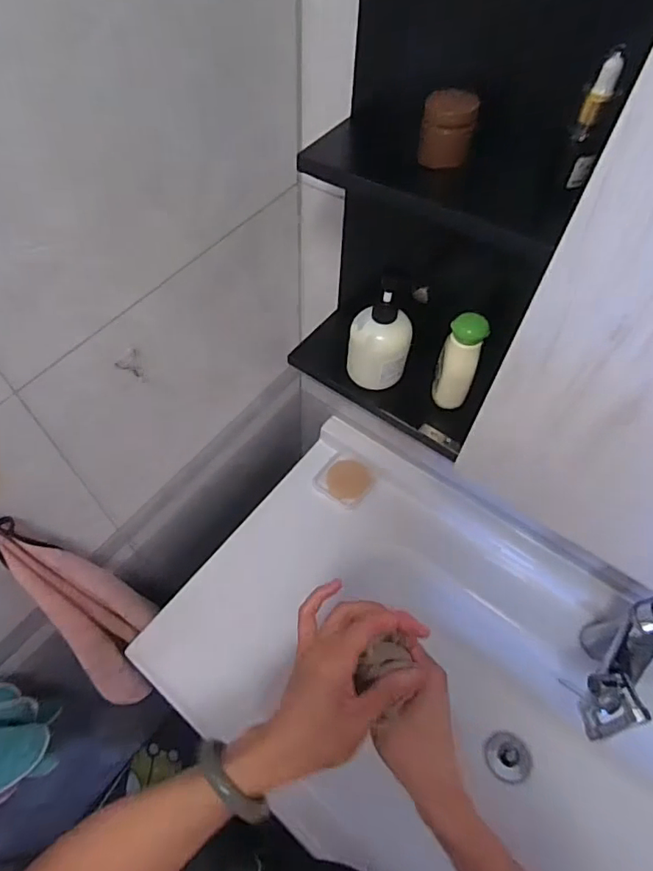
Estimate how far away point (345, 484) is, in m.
0.838
